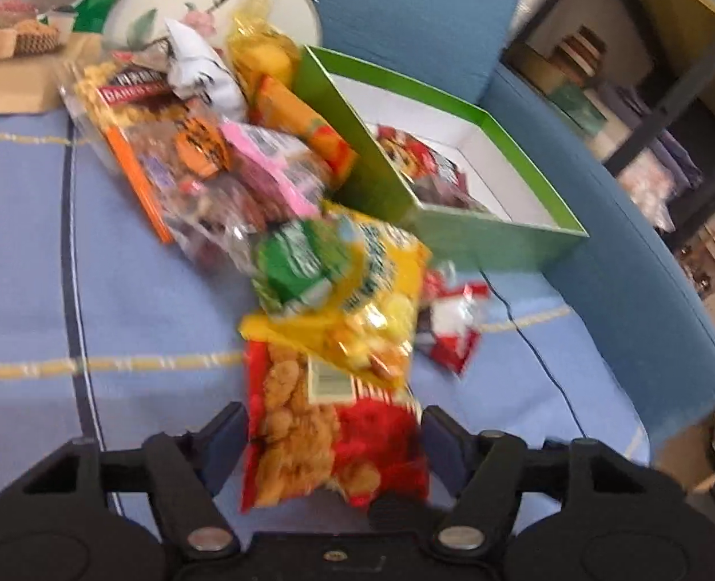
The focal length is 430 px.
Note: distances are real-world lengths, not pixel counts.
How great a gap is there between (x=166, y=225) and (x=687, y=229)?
1108 mm

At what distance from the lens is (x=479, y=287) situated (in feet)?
0.813

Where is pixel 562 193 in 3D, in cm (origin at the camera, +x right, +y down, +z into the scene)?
(23.3, -11.2, 43.7)

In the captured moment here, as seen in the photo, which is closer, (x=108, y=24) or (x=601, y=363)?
(x=108, y=24)

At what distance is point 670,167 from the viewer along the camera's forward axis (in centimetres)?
65.3

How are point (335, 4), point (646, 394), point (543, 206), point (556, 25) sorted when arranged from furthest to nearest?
point (556, 25)
point (543, 206)
point (646, 394)
point (335, 4)

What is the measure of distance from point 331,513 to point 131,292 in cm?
13.3

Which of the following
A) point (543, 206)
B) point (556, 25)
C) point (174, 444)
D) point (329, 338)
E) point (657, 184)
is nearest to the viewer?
point (174, 444)

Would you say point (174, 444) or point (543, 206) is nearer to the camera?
point (174, 444)

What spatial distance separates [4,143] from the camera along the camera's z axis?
17.9 centimetres

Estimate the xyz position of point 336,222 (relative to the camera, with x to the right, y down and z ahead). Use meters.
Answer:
(-0.010, -0.033, 0.210)

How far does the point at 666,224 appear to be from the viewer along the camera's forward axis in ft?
2.342

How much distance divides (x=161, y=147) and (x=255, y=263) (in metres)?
0.087

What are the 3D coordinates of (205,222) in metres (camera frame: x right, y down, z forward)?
(-0.075, -0.034, 0.201)

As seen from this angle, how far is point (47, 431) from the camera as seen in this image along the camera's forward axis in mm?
119

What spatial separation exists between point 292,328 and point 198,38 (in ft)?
0.685

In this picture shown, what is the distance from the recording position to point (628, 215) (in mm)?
388

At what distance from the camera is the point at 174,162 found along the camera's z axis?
206 mm

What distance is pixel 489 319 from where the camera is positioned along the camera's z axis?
0.332m

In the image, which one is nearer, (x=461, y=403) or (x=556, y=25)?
(x=461, y=403)

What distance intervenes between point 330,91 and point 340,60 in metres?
0.089

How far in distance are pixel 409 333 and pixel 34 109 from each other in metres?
0.278

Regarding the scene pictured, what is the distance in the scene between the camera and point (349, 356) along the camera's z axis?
208 millimetres
